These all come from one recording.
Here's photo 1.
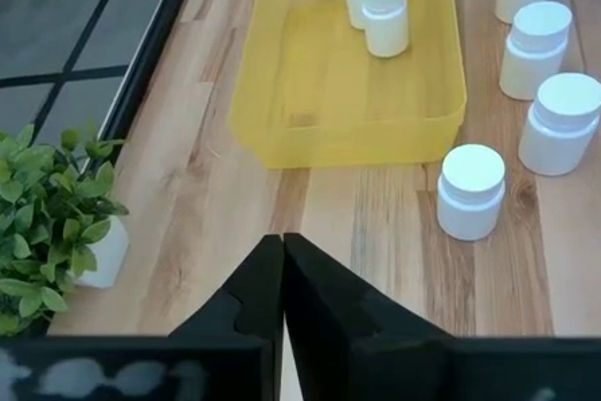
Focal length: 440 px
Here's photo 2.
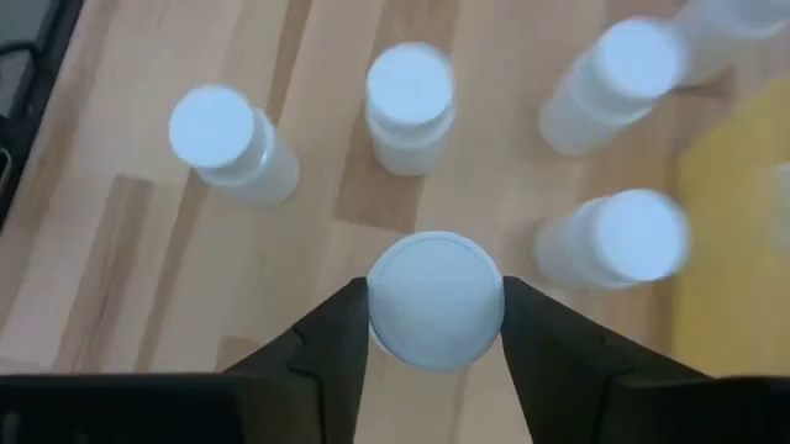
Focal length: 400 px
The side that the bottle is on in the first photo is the right.
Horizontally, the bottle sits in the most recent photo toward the left.
